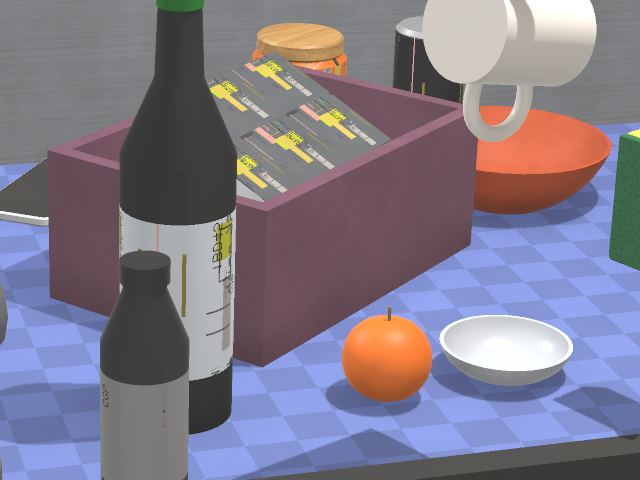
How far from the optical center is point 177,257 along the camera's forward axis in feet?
4.15

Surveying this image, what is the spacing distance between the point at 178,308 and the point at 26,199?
1.455 ft

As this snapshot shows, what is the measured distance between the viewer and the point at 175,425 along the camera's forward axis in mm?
1173

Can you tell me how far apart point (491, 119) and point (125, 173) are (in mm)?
625

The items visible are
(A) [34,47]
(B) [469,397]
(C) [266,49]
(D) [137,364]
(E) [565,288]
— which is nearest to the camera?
(D) [137,364]

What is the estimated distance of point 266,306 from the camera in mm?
1399

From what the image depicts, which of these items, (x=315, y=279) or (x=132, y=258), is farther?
(x=315, y=279)

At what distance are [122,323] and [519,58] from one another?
11.00 inches

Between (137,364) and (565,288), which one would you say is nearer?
(137,364)

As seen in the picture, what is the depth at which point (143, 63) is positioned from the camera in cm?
212.3

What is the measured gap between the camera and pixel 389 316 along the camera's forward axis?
135.6 centimetres

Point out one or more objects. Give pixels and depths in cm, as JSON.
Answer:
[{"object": "bowl", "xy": [505, 349], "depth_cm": 144.6}, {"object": "mug", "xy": [507, 50], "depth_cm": 114.9}]

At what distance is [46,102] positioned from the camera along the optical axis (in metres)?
2.11

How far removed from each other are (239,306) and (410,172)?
20.2 cm

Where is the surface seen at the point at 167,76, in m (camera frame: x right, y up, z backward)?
(-0.096, 0.103, -1.245)

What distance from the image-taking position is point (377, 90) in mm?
1640

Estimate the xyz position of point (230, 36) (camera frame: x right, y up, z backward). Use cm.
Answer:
(-9.7, 22.1, -214.1)

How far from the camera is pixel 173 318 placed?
1.16 m
